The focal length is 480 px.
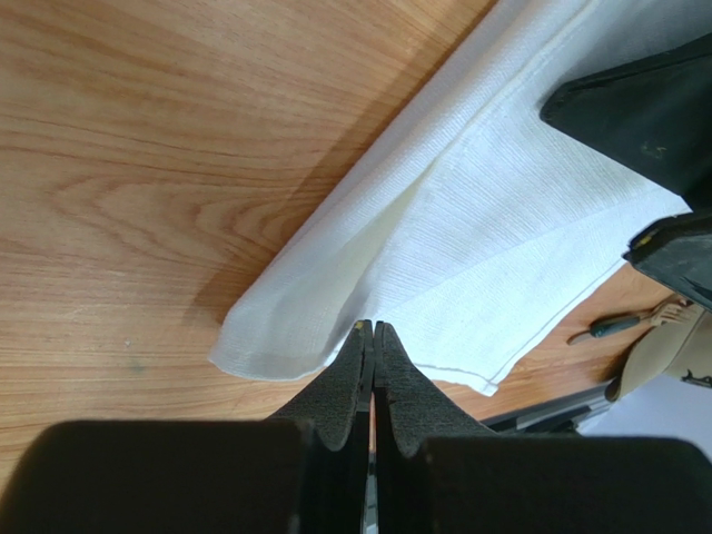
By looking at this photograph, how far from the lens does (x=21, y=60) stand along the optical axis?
0.09 metres

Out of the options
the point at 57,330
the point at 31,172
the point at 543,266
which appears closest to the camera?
the point at 31,172

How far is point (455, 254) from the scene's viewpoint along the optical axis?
0.632 feet

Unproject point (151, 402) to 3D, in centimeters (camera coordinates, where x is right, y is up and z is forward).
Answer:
(-7.1, -4.7, 16.9)

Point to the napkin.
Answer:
(496, 223)

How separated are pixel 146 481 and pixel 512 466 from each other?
0.02 metres

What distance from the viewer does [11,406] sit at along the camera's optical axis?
0.453ft

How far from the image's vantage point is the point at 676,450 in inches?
1.24

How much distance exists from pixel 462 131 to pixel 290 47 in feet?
0.19

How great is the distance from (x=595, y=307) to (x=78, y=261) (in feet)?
1.16

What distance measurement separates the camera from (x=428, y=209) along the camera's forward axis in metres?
0.16

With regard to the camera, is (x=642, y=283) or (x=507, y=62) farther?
(x=642, y=283)

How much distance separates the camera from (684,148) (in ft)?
0.53

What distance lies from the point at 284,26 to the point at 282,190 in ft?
0.14

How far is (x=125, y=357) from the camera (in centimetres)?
14.7

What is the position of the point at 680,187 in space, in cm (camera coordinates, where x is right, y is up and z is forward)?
(12.5, 3.1, 17.8)

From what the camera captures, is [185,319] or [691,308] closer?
[185,319]

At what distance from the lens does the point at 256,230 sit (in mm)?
138
